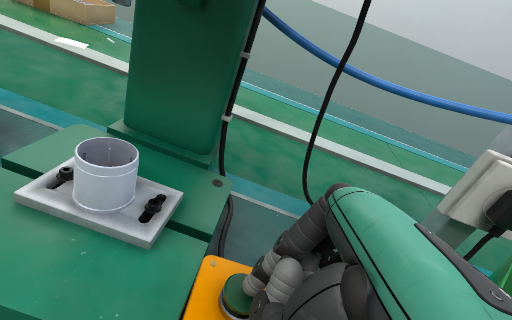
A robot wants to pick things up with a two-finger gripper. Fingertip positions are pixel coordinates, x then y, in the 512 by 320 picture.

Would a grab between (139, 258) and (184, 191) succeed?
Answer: No

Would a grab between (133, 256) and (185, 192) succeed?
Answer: No

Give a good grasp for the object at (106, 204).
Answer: [[40, 174], [163, 178]]

